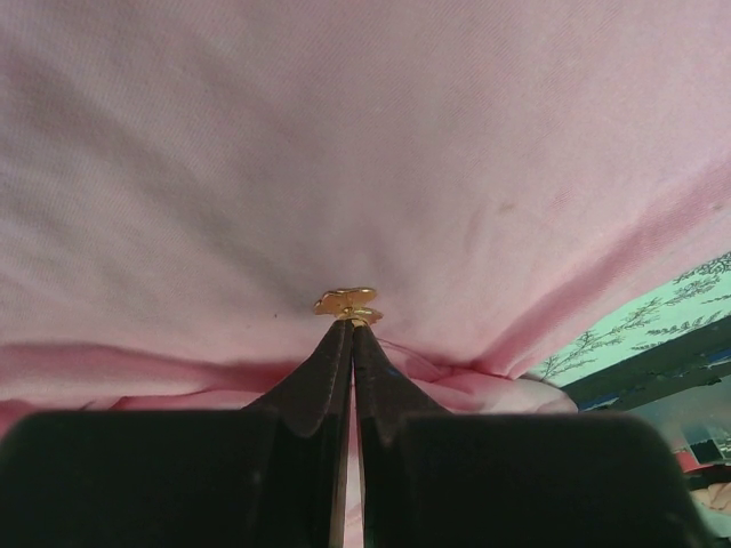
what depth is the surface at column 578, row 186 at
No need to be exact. 0.12 m
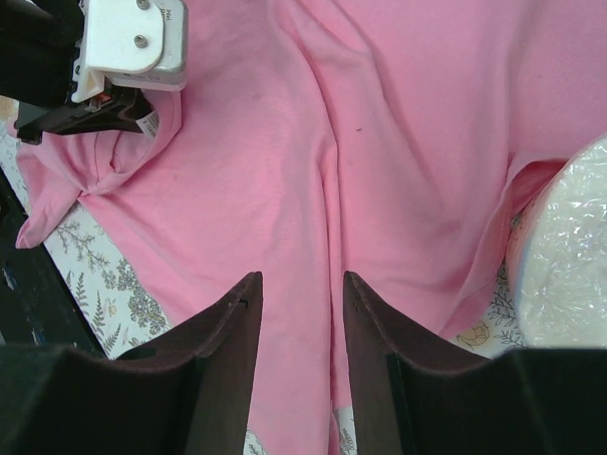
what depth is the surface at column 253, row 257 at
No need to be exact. 0.31 m
